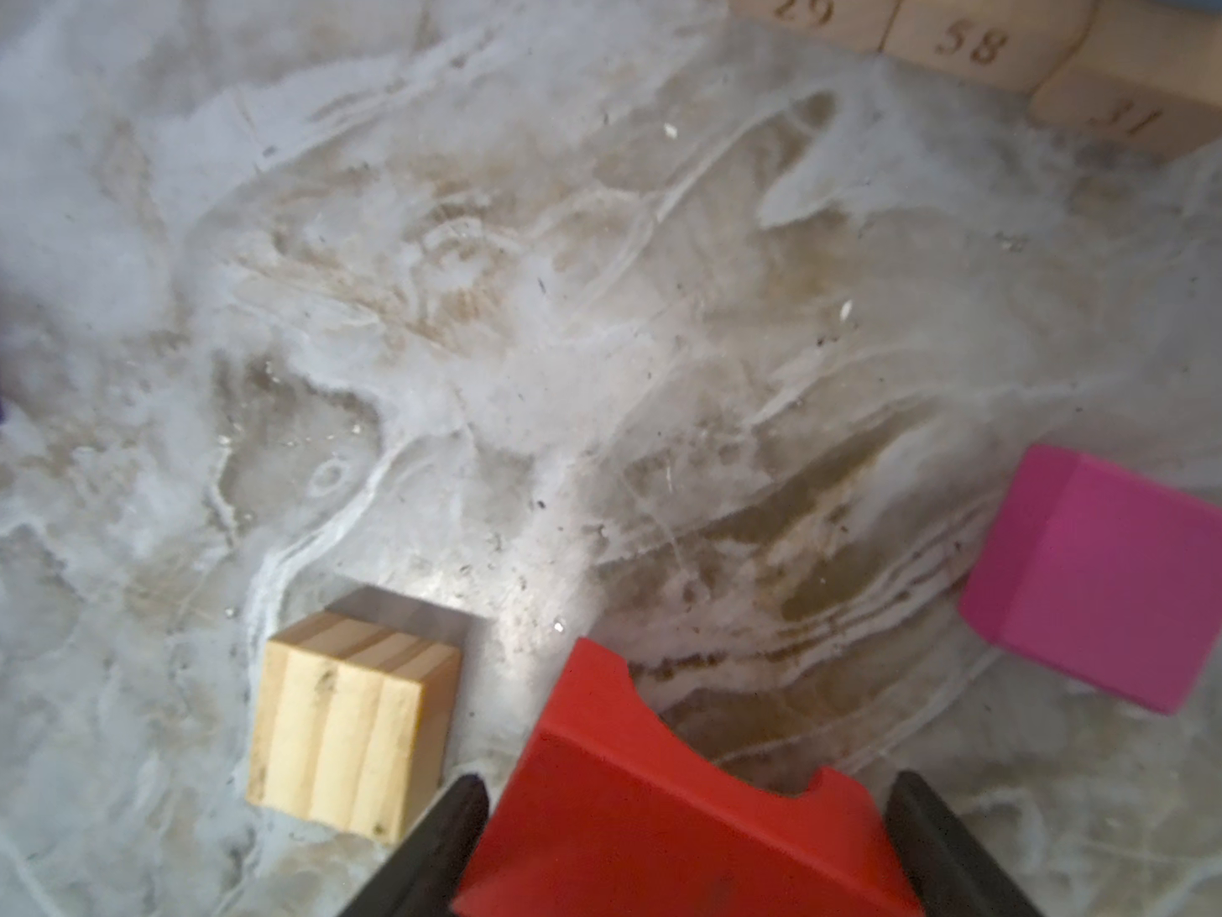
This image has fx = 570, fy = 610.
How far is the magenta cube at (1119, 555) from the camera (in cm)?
7.8
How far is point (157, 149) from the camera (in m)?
0.102
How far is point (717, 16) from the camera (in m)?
0.091
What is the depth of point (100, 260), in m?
0.105
